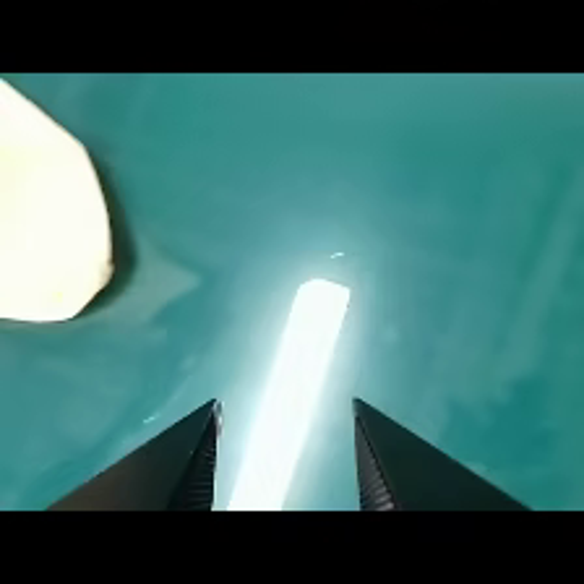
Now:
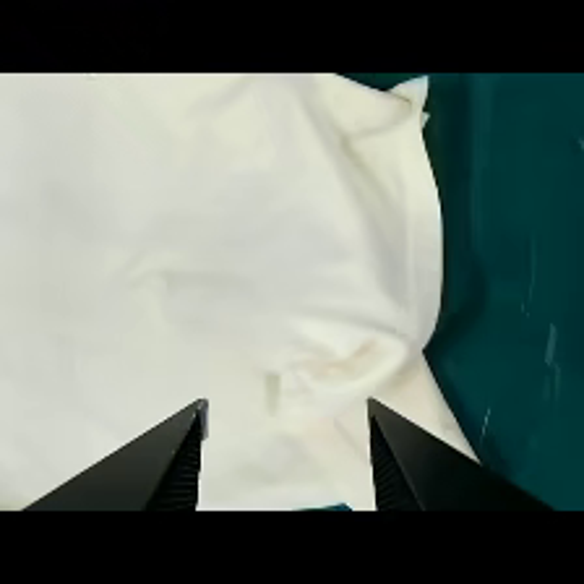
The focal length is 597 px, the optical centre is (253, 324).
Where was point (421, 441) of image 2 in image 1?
on the gripper
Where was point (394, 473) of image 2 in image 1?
on the gripper
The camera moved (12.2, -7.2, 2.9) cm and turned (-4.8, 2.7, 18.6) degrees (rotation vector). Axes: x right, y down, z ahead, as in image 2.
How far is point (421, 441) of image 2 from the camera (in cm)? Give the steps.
Match in image 1: it moves with the camera, so can't triangulate
Depth ≈ 13.3 cm
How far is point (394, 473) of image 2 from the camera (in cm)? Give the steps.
Match in image 1: it moves with the camera, so can't triangulate
Depth ≈ 13.6 cm
